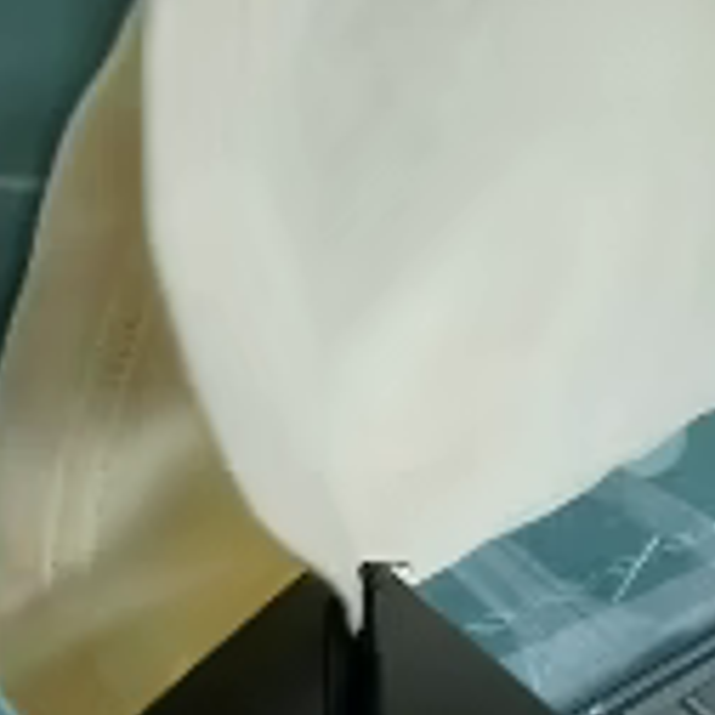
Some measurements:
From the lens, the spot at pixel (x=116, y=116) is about 14 cm away.
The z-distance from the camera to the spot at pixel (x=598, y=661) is 42 cm.
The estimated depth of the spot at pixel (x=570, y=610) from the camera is 38 cm.
